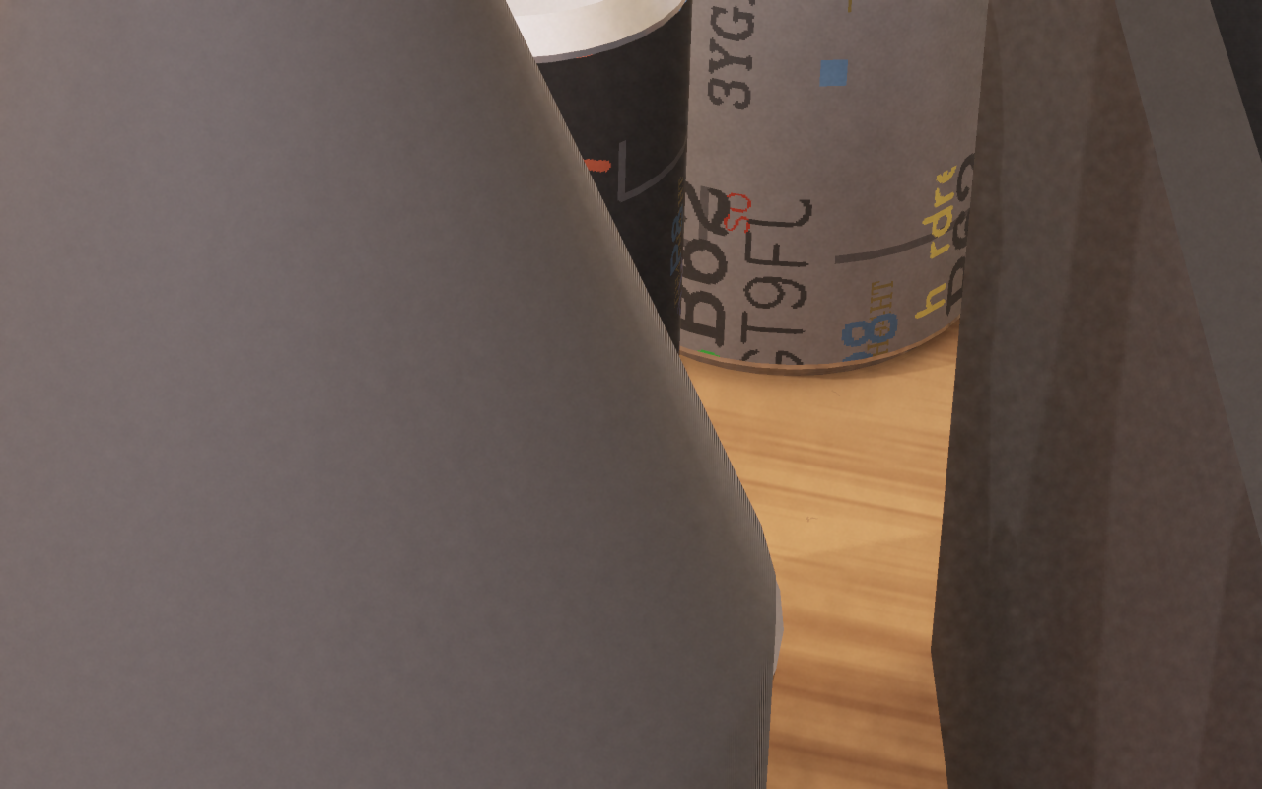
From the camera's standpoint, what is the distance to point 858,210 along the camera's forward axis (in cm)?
60.5

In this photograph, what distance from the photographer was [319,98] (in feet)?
0.72

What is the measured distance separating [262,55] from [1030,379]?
0.24 meters

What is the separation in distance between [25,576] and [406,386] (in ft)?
0.09

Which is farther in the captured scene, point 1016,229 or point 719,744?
point 1016,229

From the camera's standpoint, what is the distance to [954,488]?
1.733 feet

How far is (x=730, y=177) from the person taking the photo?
60.1cm

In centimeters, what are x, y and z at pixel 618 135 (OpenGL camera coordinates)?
(-0.2, 3.5, -46.3)

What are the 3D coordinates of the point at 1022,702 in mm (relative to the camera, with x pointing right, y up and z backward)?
(50, -40, -446)

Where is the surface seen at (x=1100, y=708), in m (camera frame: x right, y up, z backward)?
(0.052, -0.035, -0.381)

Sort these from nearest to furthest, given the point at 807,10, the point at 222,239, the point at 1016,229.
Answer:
the point at 222,239 → the point at 1016,229 → the point at 807,10

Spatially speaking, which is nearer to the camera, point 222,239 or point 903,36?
point 222,239

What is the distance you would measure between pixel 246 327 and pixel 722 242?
0.39 metres

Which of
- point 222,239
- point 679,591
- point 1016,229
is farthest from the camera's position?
point 1016,229

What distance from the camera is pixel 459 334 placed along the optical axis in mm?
227

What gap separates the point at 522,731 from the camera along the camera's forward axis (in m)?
0.23

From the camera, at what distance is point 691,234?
2.005ft

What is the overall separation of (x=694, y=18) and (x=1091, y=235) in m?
0.20

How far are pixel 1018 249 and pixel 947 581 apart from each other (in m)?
0.09

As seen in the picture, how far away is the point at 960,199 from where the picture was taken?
61.9 centimetres

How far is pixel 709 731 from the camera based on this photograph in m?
0.24

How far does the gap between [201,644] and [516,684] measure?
2.1 centimetres

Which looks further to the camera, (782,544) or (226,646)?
(782,544)
